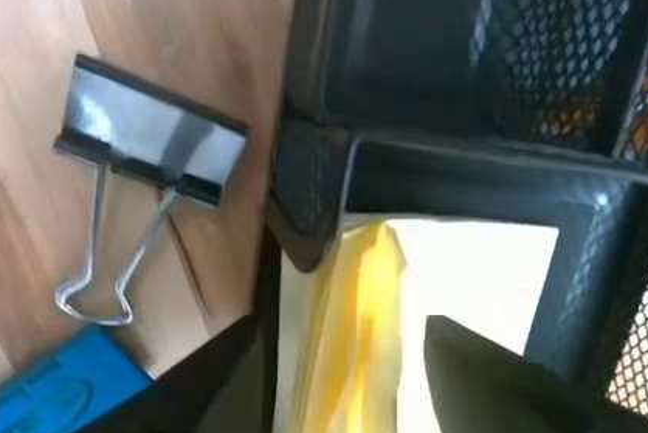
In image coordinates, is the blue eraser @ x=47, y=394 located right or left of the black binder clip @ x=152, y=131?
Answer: left
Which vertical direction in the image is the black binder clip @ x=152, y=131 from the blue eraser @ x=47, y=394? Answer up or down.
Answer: up
